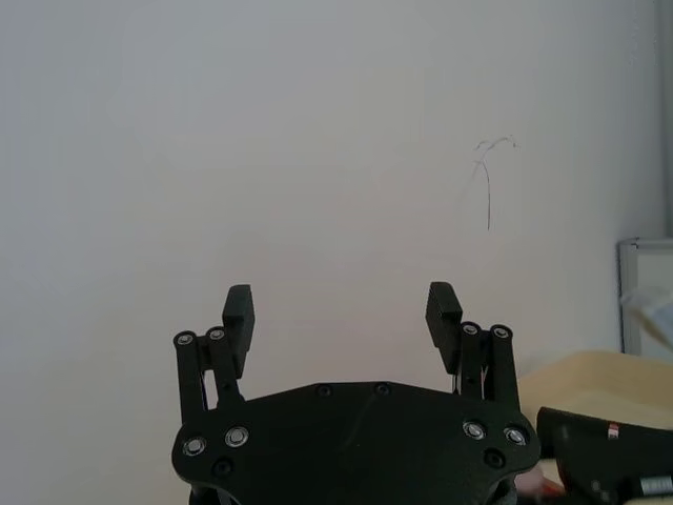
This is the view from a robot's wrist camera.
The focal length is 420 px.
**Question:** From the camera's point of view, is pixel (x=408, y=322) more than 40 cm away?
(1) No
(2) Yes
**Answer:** 2

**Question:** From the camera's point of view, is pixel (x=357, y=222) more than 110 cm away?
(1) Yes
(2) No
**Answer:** 2

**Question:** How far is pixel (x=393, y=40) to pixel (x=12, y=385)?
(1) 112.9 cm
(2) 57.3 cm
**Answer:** 2

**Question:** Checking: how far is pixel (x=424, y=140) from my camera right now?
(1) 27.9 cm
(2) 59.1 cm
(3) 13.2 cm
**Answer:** 2

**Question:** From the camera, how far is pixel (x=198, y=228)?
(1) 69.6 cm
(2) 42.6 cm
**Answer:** 2

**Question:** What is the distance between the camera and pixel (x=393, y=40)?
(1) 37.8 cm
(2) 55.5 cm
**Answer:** 2

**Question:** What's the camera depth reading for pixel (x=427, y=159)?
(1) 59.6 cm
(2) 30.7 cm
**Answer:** 1

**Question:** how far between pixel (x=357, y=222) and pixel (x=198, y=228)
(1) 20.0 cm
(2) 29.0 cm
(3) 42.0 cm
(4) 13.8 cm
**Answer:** 1

